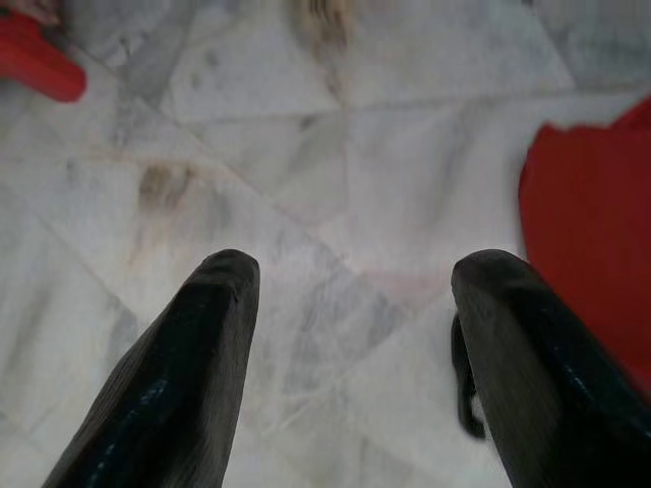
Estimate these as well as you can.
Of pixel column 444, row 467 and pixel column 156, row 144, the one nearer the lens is pixel column 444, row 467.
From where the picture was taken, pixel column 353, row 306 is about 65 centimetres away.
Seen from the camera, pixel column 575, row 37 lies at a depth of 62 centimetres.
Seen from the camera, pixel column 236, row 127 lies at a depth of 71 centimetres.
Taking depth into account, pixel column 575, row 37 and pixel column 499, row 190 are 26 centimetres apart.
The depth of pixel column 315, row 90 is 69 centimetres.
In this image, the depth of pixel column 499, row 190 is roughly 62 centimetres.
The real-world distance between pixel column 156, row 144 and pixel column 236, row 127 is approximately 16 centimetres.
